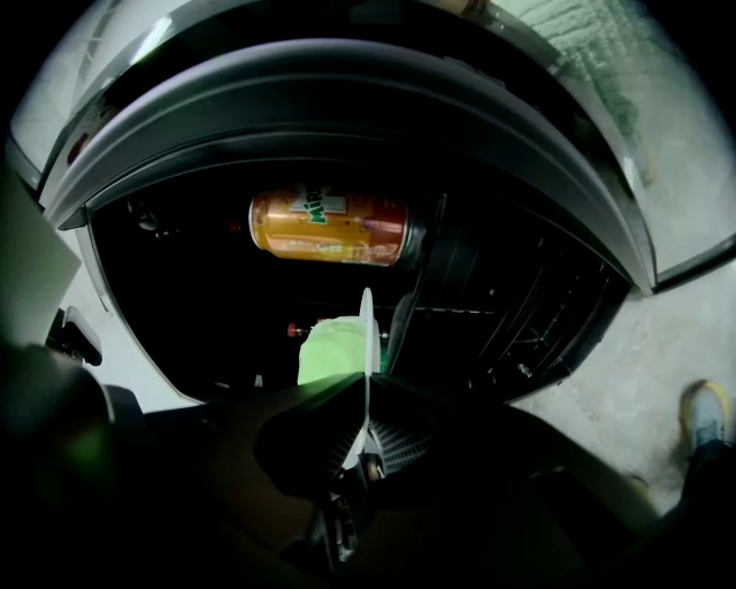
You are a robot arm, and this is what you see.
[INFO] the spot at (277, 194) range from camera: 9.5 cm
